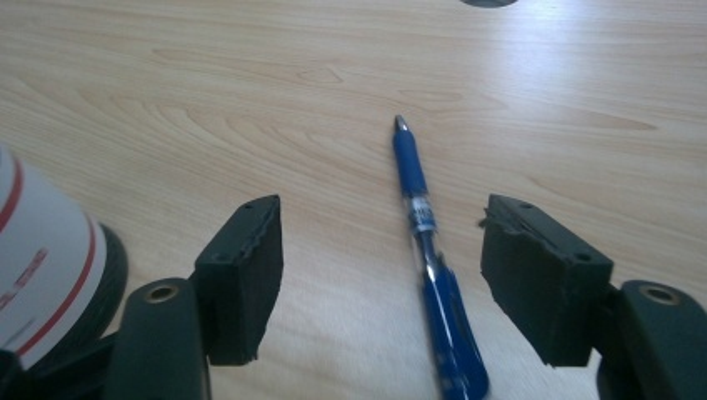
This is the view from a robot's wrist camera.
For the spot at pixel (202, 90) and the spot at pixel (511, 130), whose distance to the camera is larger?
spot at pixel (202, 90)
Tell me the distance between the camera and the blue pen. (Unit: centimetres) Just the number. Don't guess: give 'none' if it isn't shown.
14.7
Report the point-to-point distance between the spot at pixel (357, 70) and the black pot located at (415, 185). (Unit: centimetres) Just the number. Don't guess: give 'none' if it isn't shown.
none
